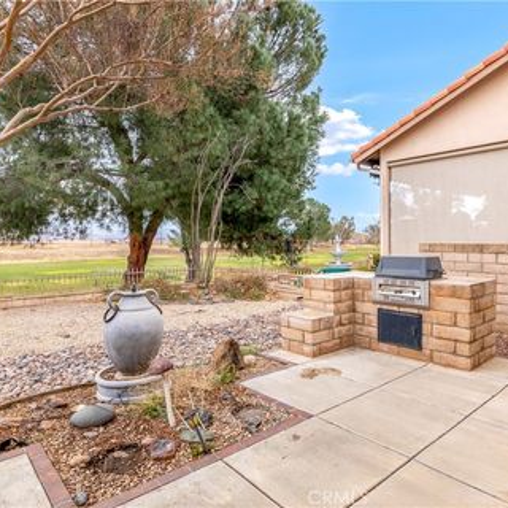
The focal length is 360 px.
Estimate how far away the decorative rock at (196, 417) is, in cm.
293.4
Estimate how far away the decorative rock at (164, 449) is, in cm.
250.0
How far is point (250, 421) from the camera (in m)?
2.933
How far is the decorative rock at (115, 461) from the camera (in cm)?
241.8
